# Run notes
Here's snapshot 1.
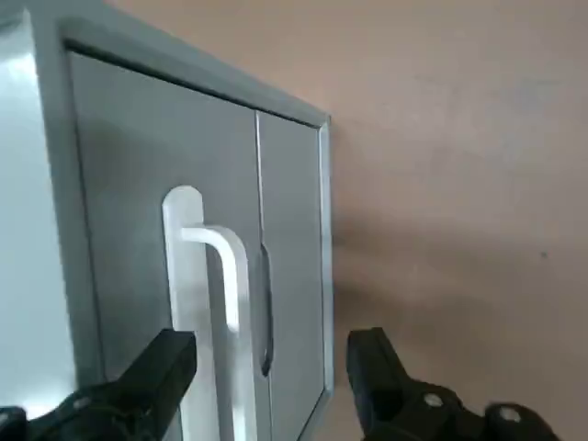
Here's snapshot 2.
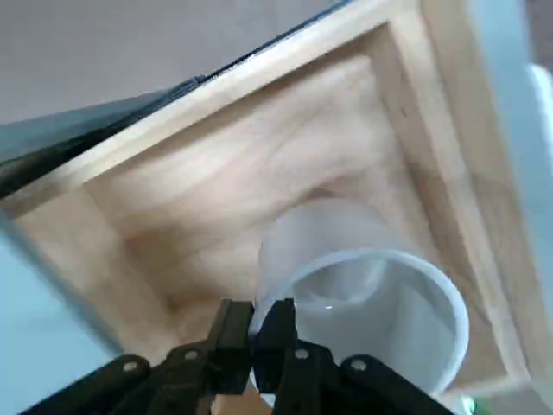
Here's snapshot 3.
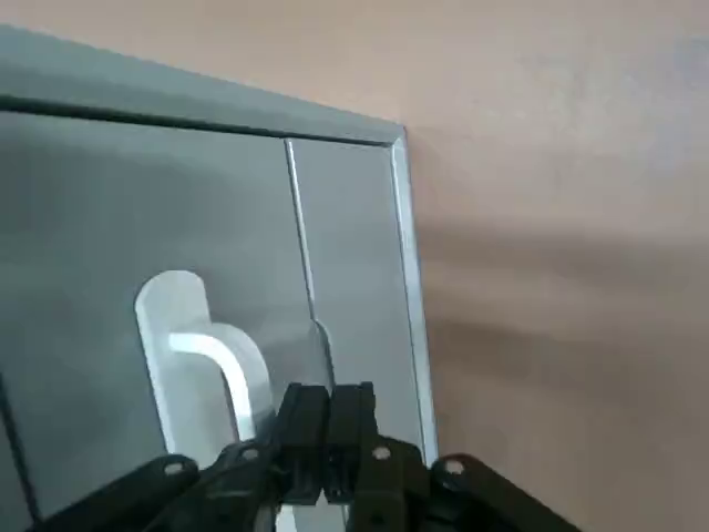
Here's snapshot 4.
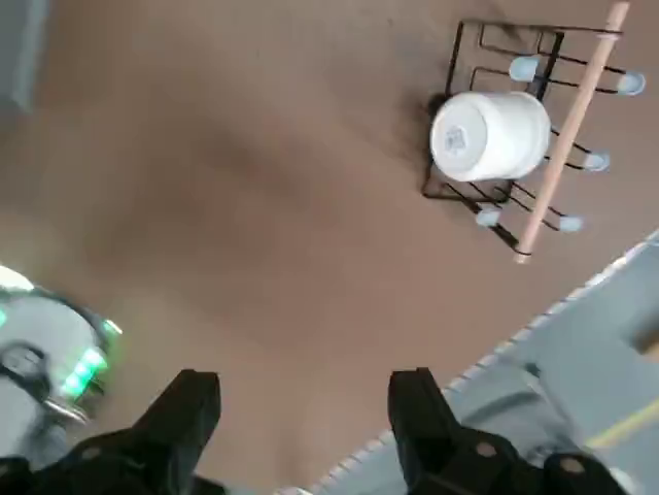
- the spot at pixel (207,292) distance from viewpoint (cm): 63
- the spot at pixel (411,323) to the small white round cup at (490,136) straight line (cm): 40
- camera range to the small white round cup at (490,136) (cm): 37
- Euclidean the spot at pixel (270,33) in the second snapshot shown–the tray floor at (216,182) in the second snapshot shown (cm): 21
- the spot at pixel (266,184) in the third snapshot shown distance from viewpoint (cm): 20
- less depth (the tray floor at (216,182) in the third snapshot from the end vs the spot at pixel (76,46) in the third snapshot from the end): tray floor at (216,182) in the third snapshot from the end
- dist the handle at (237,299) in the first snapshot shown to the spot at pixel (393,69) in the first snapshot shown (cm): 31
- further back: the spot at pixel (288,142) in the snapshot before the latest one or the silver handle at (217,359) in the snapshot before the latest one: spot at pixel (288,142) in the snapshot before the latest one
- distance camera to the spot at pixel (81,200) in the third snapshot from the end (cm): 29
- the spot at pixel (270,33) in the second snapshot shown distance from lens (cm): 39
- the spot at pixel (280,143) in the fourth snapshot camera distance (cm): 53
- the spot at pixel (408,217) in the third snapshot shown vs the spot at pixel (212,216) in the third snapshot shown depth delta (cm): 19
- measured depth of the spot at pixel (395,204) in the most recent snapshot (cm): 59
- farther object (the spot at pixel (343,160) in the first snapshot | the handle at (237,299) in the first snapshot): spot at pixel (343,160) in the first snapshot
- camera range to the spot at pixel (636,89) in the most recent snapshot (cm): 37
